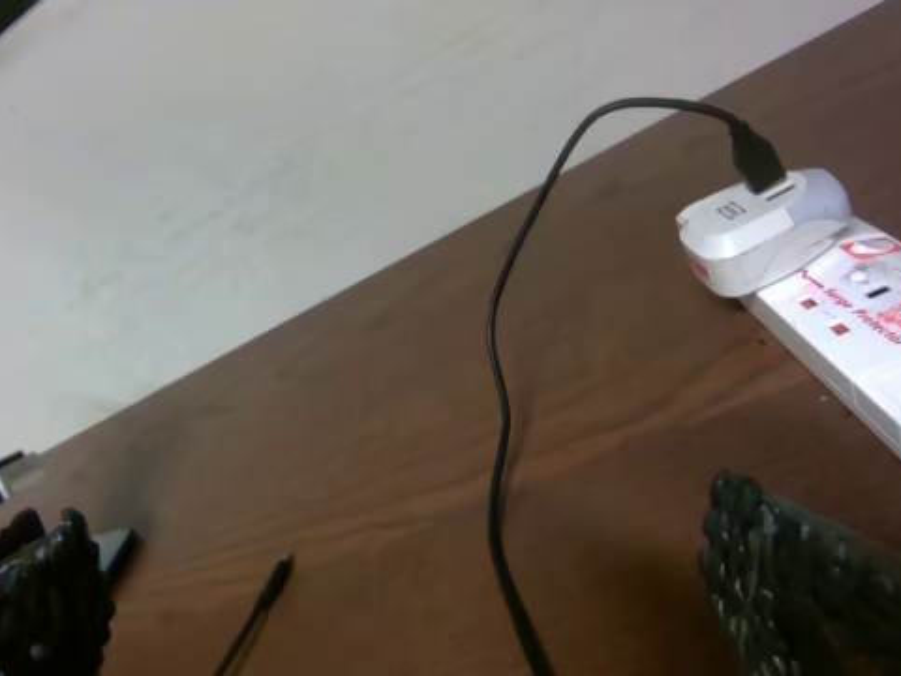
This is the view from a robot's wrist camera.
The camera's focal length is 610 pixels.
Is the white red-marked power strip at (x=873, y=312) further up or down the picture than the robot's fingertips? up
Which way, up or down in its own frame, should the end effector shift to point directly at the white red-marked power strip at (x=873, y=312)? down
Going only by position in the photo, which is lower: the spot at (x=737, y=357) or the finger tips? the finger tips
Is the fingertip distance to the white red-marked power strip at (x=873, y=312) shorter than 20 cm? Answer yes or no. no
